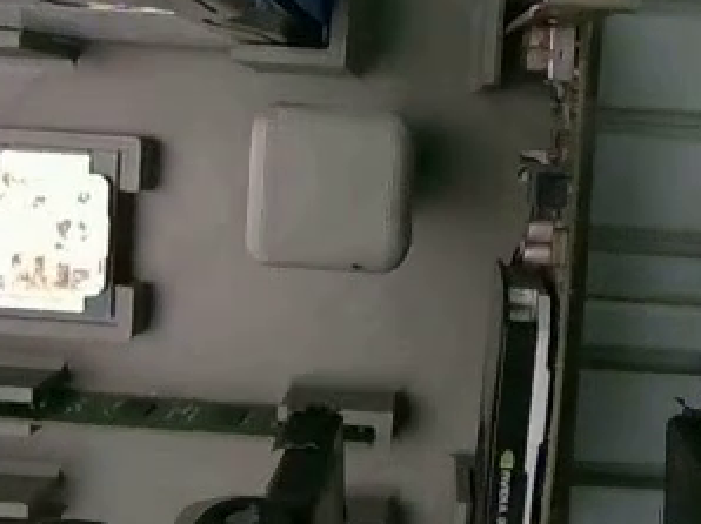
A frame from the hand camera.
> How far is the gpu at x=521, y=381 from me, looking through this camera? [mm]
about 229 mm
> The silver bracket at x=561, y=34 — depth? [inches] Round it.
about 8 in
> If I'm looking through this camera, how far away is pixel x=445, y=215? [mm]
about 302 mm
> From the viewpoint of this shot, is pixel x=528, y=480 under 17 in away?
yes
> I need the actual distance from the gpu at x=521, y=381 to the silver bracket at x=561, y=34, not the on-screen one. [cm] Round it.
about 9 cm
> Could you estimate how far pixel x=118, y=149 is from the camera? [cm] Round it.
about 30 cm
